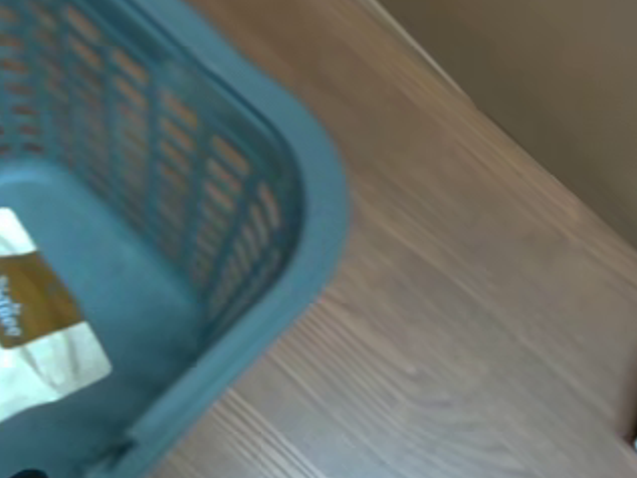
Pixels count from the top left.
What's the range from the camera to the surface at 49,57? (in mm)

Around 399 millimeters.

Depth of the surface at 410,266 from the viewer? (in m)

Around 0.60 meters.

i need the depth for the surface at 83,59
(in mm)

Around 375 millimeters.

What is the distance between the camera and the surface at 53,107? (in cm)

Around 45 centimeters.

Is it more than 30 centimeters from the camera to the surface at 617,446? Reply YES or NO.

YES.

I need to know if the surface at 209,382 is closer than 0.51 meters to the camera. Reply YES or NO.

YES.

